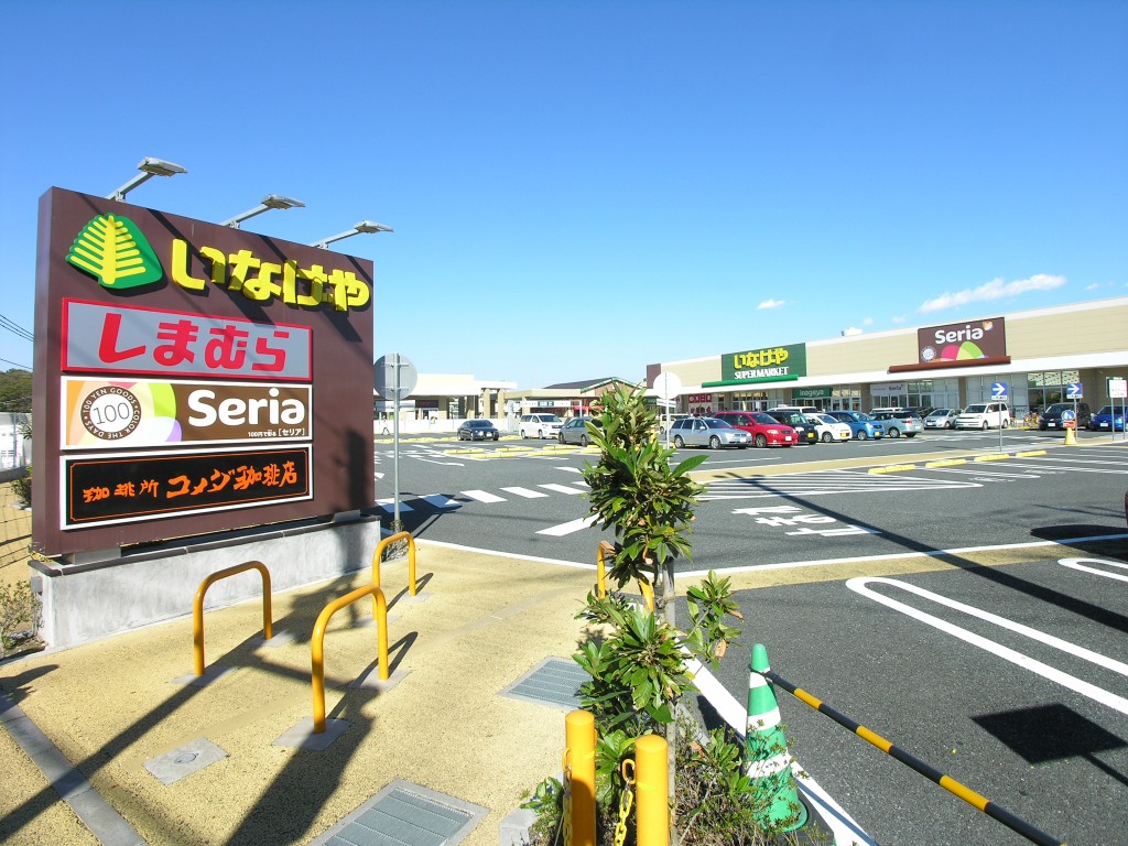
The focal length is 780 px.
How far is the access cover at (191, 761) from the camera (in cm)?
368.0
